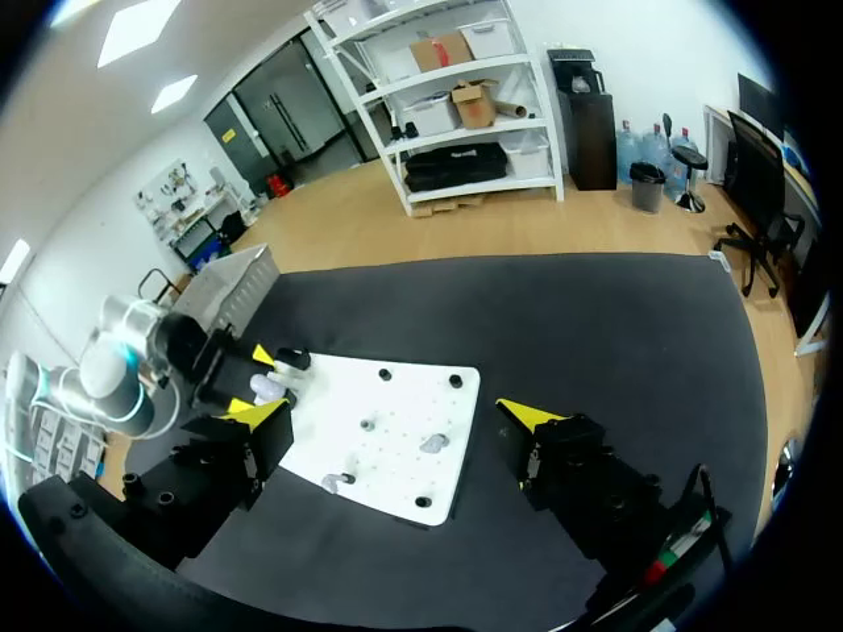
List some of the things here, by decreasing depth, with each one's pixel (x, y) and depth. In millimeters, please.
black bag: [232, 227]; 3825 mm
black bag: [449, 166]; 1776 mm
white metal shelf: [509, 182]; 1641 mm
white storage bin: [527, 153]; 1434 mm
white storage bin: [436, 113]; 1389 mm
white metal shelf: [502, 124]; 1311 mm
cardboard box: [474, 104]; 1222 mm
white plastic basket: [207, 316]; 646 mm
white perforated board: [402, 431]; 256 mm

